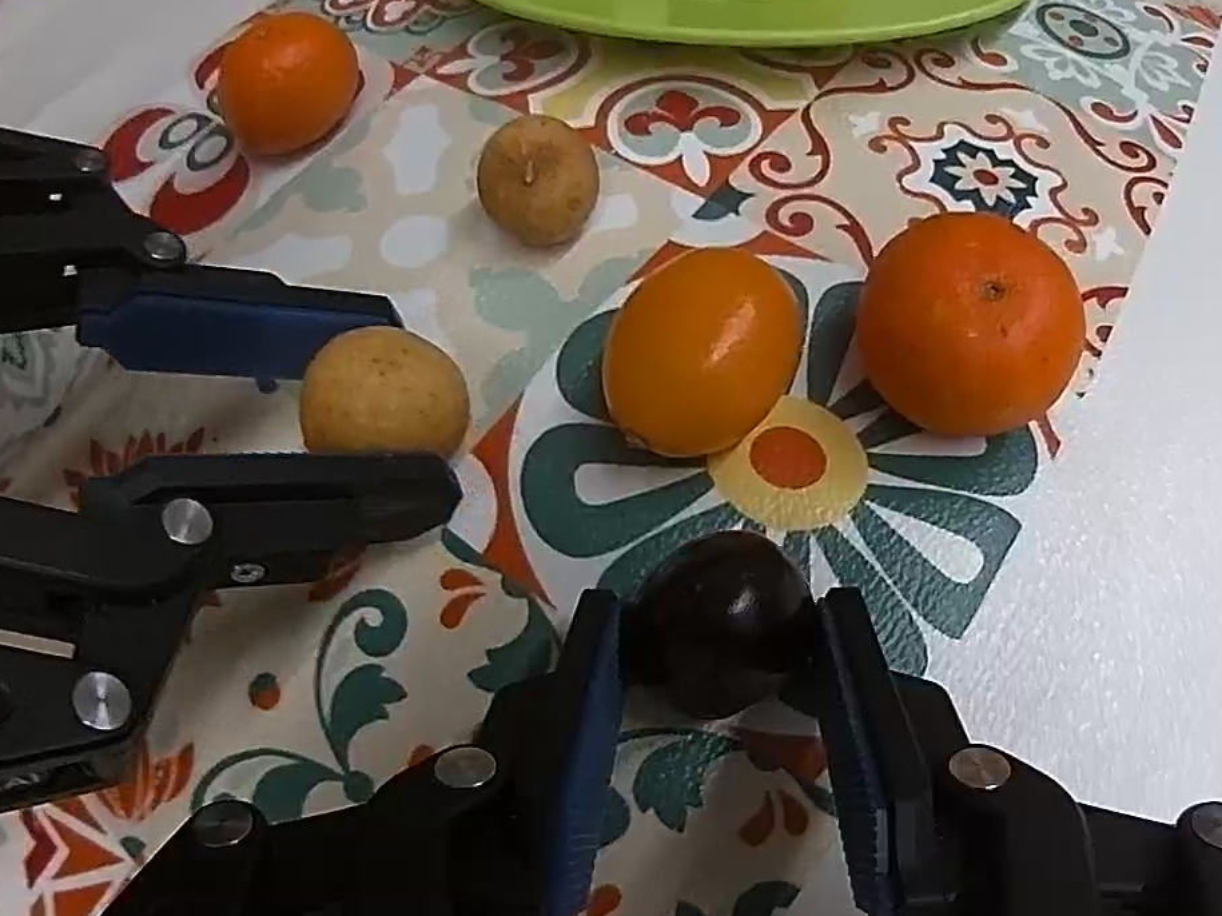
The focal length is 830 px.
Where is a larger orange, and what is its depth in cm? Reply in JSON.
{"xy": [971, 323], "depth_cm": 13.0}
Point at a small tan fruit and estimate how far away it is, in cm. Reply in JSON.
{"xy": [377, 390], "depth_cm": 12.3}
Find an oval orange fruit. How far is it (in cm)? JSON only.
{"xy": [289, 71], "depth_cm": 17.6}
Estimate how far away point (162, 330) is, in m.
0.114
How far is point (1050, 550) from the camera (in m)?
0.140
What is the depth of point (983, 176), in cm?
18.9
